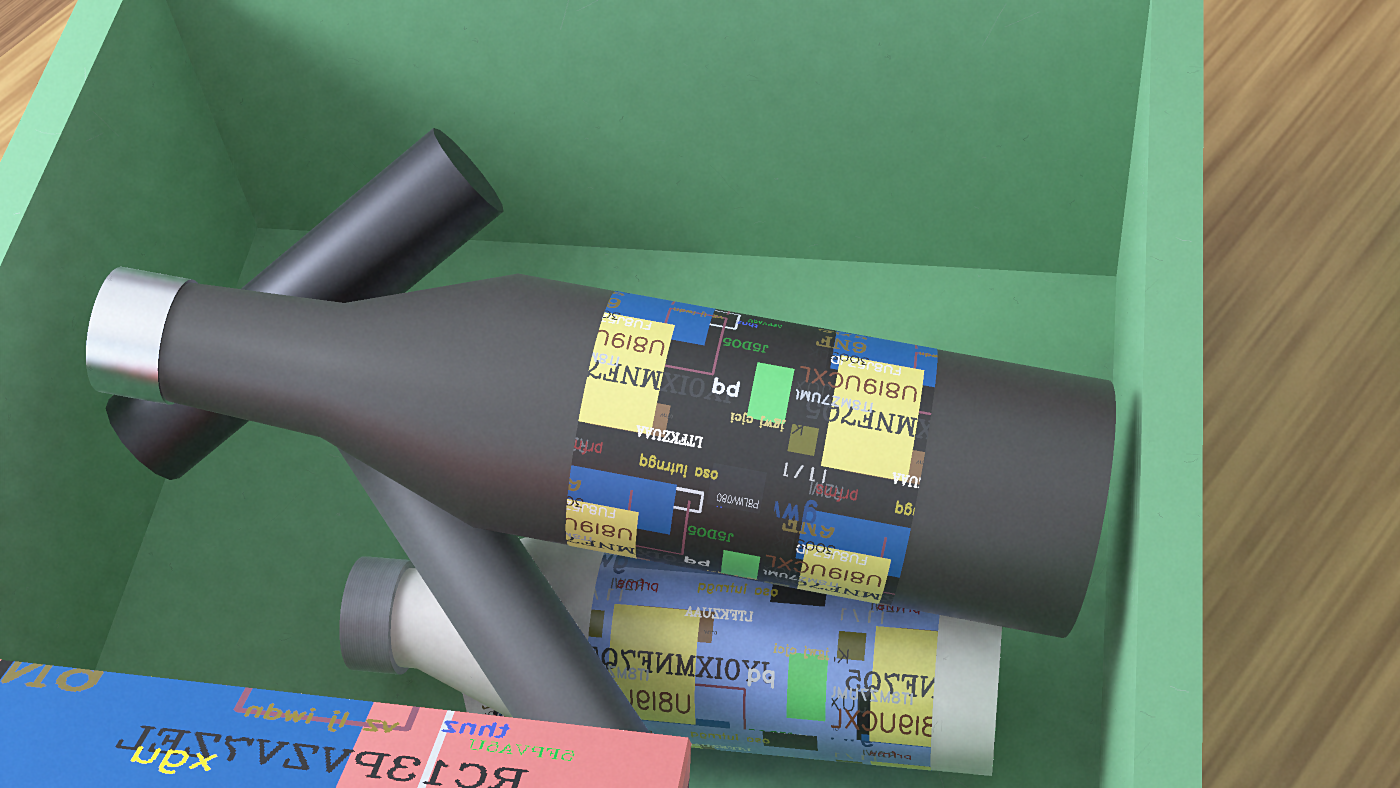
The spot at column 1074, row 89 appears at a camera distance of 54 centimeters.
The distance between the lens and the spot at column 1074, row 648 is 53 centimeters.
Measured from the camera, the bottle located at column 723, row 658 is 48 centimeters away.
